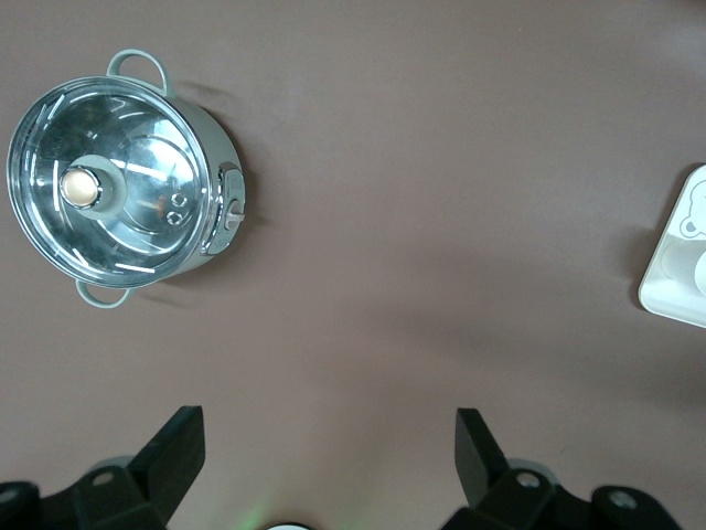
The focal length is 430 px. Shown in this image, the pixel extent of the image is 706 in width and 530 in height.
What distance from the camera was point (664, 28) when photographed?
21.99 inches

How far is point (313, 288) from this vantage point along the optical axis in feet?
2.12

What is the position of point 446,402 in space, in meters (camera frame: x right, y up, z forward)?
(0.141, -0.209, 0.673)

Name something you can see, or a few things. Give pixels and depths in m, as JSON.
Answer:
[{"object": "tray", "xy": [680, 269], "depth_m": 0.568}, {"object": "pot", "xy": [116, 188], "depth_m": 0.463}]

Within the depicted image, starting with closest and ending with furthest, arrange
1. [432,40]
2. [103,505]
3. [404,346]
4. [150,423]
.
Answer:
[103,505]
[432,40]
[404,346]
[150,423]

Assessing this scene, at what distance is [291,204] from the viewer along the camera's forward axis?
24.56 inches

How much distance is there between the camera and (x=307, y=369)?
672 millimetres

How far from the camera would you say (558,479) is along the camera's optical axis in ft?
2.27

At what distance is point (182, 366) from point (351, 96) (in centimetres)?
48.6

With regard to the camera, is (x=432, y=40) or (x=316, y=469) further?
(x=316, y=469)

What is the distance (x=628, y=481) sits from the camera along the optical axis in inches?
26.99

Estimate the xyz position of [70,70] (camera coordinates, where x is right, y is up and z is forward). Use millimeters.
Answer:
(-405, 282, 599)

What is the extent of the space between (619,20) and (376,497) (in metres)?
0.79

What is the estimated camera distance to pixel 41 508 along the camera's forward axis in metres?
0.10

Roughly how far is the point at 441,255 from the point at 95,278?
460 millimetres

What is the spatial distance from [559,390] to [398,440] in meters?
0.26

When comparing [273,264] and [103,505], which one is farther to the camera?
[273,264]

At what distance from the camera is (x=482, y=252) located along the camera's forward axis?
24.60 inches
